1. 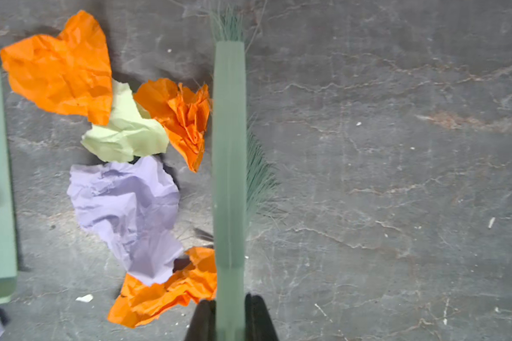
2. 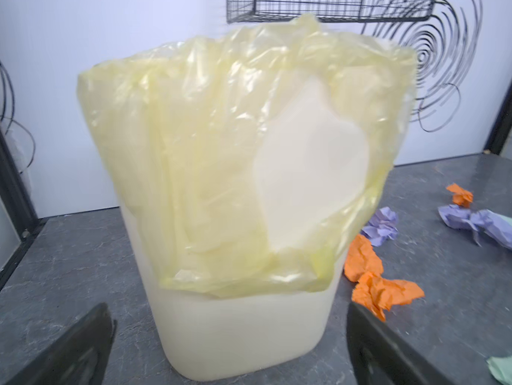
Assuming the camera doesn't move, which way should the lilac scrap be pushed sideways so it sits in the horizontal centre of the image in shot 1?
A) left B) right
B)
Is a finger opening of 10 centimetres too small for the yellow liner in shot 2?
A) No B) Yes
B)
